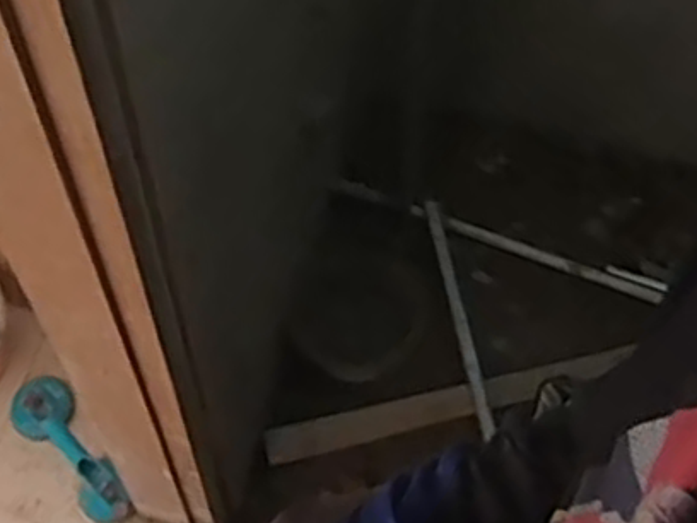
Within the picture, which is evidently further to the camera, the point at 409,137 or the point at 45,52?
the point at 409,137

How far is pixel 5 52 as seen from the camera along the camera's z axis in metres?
0.676

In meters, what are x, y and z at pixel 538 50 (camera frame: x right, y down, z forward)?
(0.418, -0.463, 2.121)

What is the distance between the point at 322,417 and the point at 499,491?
1.368 meters

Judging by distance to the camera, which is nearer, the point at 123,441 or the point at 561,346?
the point at 123,441

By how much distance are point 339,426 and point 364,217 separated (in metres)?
0.443

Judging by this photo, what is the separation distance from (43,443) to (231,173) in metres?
0.630

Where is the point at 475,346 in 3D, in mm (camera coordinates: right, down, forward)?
(265, 175, 2039)

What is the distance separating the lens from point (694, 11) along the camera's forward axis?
2.003 m

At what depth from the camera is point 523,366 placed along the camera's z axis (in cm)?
204.3

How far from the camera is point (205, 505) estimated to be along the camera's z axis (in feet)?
5.420

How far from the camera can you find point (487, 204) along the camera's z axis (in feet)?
7.384

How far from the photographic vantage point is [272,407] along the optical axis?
74.57 inches

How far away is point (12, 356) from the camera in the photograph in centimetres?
181.1

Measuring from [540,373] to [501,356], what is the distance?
0.284ft

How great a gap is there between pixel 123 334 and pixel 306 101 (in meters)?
1.028

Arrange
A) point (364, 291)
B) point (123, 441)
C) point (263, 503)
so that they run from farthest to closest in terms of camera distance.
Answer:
1. point (364, 291)
2. point (263, 503)
3. point (123, 441)

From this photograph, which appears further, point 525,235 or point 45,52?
point 525,235

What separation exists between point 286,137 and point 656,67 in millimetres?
826

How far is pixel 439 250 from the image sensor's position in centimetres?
212.6

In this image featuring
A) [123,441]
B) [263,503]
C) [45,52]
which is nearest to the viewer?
[45,52]

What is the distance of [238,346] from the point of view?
1.886m

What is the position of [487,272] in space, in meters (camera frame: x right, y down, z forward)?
(0.305, 0.024, 2.139)
